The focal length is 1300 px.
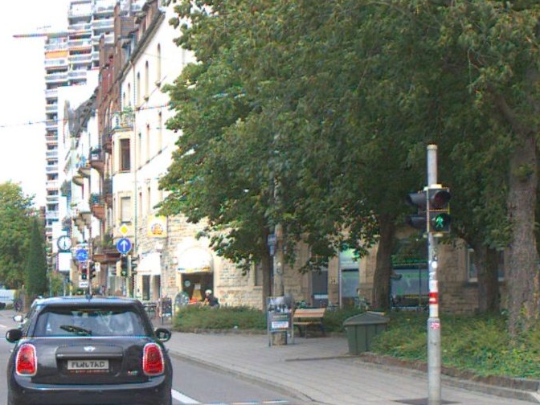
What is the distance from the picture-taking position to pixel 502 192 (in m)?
23.0

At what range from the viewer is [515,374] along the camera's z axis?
19.0m

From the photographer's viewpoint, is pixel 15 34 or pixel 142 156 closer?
pixel 15 34

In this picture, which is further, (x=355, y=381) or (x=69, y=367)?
(x=355, y=381)

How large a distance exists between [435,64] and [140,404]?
10.5 m

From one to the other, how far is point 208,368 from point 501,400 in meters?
10.9

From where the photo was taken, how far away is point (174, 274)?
2598 inches

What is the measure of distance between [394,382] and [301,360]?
6106mm

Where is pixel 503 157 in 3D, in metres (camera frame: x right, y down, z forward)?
(4.17, -0.77, 24.28)

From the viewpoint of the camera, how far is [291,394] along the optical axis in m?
21.1

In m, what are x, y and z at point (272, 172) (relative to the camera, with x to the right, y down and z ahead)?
(0.05, -0.64, 29.30)

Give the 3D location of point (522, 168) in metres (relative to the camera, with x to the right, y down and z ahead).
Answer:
(4.13, -0.52, 22.24)

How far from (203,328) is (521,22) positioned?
26483 mm

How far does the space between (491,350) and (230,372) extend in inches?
275

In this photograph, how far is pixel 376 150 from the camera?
2549 centimetres

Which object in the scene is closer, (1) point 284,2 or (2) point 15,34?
(1) point 284,2

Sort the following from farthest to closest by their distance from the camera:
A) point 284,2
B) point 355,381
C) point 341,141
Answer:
1. point 341,141
2. point 355,381
3. point 284,2

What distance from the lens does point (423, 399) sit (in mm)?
18719

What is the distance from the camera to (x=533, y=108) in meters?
22.2

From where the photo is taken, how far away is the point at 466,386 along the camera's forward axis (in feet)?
65.9

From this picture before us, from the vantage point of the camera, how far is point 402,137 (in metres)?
24.7

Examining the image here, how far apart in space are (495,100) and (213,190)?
21583 mm

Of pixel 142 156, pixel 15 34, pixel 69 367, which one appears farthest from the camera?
pixel 142 156
